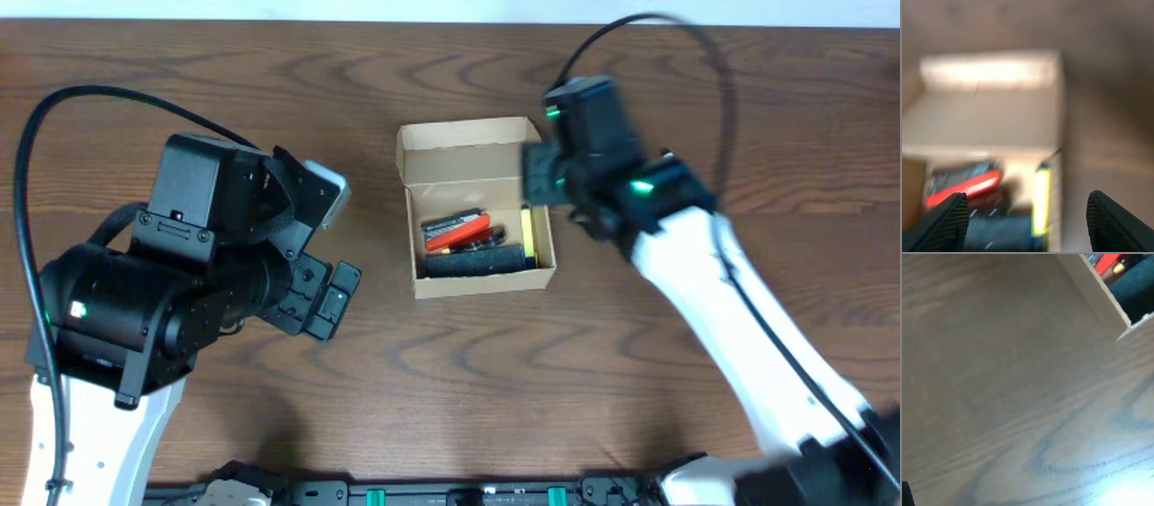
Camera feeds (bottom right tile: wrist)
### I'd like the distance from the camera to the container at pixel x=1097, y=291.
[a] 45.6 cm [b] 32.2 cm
b

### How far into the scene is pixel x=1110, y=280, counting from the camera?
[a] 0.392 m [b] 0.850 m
a

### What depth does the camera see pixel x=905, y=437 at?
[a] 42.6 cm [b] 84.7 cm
a

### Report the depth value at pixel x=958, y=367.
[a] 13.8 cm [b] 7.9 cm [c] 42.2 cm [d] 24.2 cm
c

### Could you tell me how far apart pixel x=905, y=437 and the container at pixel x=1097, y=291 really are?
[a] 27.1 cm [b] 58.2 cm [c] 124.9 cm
a

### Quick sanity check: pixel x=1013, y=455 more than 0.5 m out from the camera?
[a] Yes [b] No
b

